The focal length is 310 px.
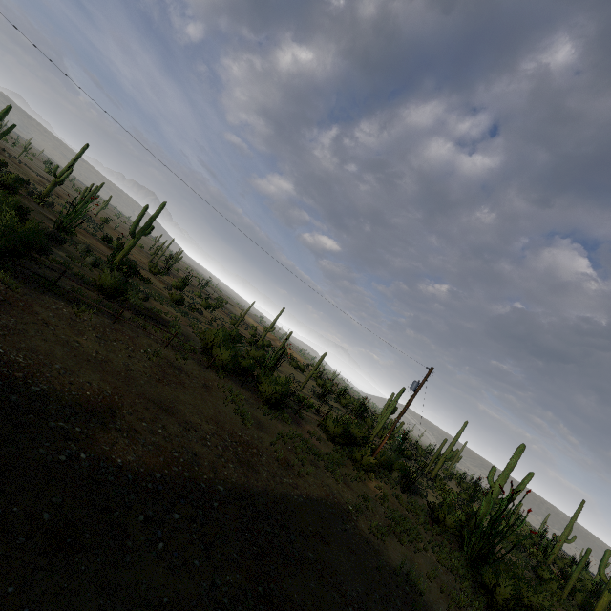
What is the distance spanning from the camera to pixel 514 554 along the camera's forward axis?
99.1 feet

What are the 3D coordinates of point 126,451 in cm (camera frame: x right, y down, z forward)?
(-375, 305, 641)

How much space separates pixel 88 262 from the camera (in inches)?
930

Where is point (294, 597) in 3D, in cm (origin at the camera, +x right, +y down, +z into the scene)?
(-22, 581, 609)

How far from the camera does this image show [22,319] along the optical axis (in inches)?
337

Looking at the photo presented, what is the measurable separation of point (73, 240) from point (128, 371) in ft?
88.4

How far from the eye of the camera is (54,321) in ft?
32.1

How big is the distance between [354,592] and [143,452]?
6.20 metres

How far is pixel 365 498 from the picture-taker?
1486cm

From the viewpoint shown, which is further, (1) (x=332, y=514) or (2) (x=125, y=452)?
(1) (x=332, y=514)

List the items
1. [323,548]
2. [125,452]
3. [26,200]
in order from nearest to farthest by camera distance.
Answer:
[125,452] < [323,548] < [26,200]

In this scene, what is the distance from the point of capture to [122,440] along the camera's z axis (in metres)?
6.62

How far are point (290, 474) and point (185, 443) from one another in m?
5.12

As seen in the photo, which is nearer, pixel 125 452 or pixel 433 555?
pixel 125 452

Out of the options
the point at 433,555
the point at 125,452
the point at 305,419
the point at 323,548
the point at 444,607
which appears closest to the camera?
the point at 125,452

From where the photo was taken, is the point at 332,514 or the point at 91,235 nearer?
the point at 332,514

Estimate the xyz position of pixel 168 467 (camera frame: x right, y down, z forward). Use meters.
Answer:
(-3.11, 3.67, 6.93)

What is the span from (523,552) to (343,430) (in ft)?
113

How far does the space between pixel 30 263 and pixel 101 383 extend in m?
9.62

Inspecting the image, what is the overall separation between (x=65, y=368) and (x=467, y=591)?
56.4ft

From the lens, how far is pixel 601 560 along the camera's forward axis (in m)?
26.5

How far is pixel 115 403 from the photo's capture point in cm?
780

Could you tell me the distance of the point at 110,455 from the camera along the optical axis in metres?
5.98
